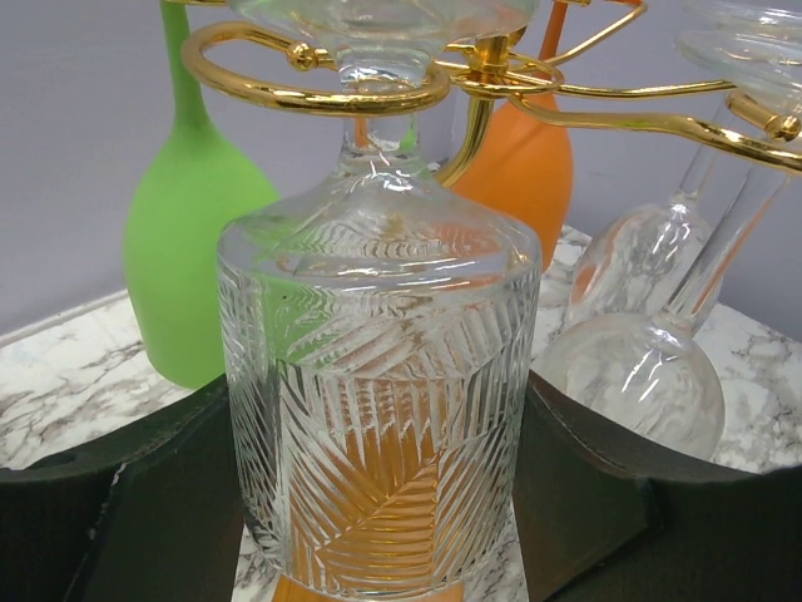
The side of the gripper that the stem at [191, 109] is on is the left.
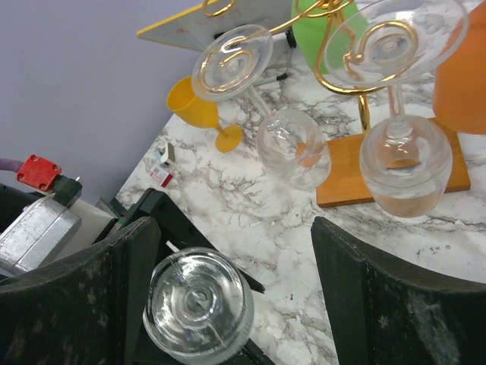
The side of the gripper that the stem at [263, 109] is on is the right.
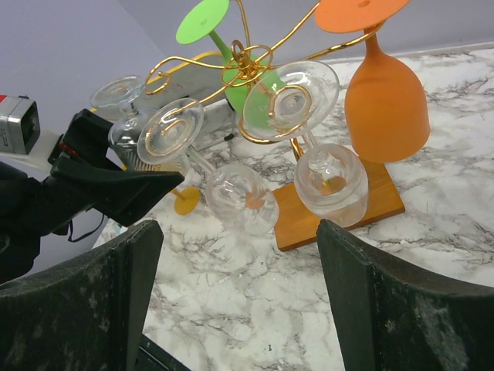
The side of the gripper that the stem at [193, 156] is on is the left.
